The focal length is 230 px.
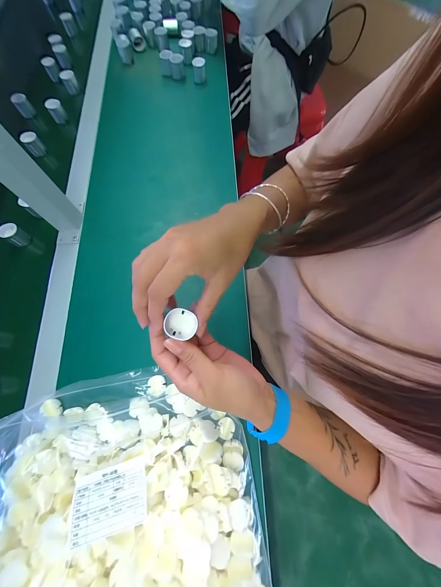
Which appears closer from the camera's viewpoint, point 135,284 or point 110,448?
point 135,284

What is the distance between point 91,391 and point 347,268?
14.46 inches

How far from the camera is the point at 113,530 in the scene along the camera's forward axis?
24.0 centimetres

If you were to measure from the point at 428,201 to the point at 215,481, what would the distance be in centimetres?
34.3

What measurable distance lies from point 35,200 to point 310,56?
0.883m

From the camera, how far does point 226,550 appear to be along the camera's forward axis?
26.8cm

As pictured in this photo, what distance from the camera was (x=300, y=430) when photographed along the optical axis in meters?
0.249

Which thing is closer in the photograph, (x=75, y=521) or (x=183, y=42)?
(x=75, y=521)

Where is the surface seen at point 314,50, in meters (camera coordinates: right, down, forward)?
(0.282, -0.733, 0.693)

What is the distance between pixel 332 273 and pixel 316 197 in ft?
0.459

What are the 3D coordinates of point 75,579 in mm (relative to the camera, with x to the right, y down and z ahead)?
(-145, 286, 237)

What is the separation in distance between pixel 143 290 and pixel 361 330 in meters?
0.184

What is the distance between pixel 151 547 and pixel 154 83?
0.862m

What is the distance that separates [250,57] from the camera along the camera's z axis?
72.0 centimetres

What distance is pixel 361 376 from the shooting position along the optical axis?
189mm

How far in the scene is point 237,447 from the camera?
316 mm

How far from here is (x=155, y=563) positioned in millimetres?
241

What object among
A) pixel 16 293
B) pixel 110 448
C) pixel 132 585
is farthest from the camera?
pixel 16 293

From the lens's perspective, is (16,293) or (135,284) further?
(16,293)

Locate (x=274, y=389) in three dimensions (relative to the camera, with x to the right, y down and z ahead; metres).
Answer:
(0.058, 0.104, 0.255)

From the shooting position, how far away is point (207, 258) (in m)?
0.182

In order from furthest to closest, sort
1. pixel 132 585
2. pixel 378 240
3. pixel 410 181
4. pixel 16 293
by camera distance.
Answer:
1. pixel 16 293
2. pixel 132 585
3. pixel 378 240
4. pixel 410 181

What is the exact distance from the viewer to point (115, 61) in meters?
0.582
